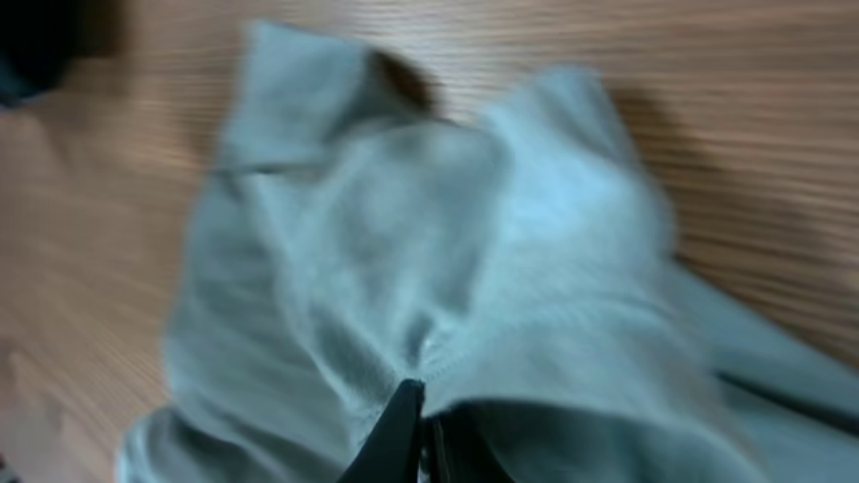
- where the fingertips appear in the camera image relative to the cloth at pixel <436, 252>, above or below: below
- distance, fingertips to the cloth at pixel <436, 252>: 4 cm
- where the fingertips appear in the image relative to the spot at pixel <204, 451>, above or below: above
